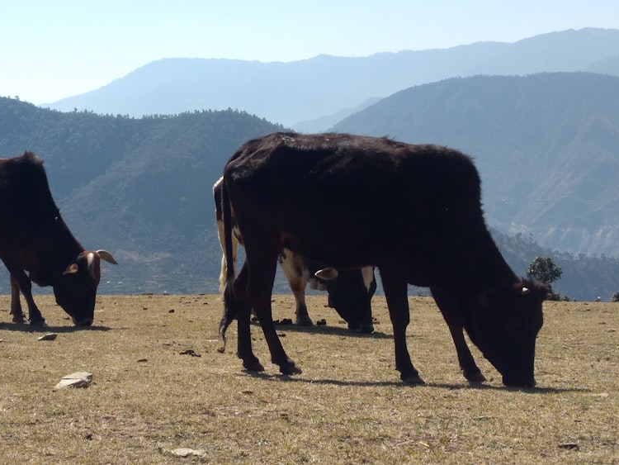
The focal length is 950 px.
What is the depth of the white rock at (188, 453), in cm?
757.0
